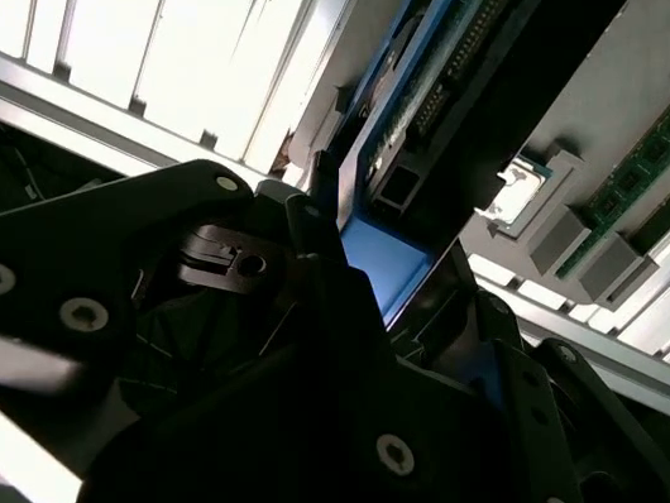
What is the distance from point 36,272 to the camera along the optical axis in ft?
0.224

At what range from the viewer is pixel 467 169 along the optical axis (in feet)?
0.347

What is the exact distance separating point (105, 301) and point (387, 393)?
0.042m

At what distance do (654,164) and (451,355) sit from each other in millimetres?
183

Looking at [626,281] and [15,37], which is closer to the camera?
[15,37]

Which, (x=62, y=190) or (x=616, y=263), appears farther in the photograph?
(x=62, y=190)

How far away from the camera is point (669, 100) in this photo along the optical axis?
24.0cm

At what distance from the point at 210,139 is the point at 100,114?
58 mm

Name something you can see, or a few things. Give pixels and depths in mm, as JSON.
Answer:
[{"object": "disk", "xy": [434, 84], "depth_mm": 102}]

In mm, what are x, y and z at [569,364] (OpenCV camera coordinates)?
(54, 26, 116)

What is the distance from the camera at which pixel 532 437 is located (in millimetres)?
80

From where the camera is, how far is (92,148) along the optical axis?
0.270 metres

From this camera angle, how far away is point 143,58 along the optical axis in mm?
246

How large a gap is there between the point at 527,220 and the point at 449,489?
218 millimetres

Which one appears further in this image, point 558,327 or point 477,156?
point 558,327

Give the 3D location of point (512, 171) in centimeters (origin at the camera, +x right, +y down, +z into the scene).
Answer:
(8.8, -4.0, 24.7)

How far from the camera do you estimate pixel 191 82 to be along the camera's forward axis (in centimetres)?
25.1

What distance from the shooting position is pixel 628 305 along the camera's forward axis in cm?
31.1
